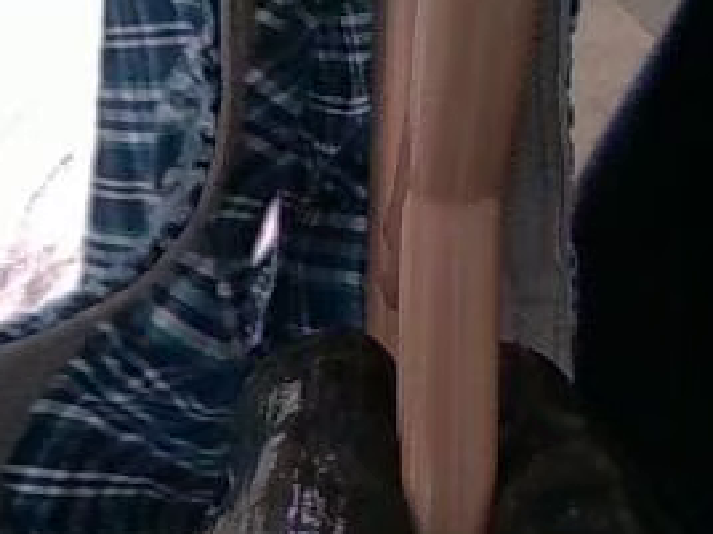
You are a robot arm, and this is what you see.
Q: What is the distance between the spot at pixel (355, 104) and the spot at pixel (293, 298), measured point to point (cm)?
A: 2.3cm
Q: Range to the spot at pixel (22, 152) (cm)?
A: 101.2cm
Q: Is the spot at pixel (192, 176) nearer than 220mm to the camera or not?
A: yep
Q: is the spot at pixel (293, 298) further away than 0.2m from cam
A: nope
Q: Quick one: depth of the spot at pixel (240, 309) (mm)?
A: 124mm
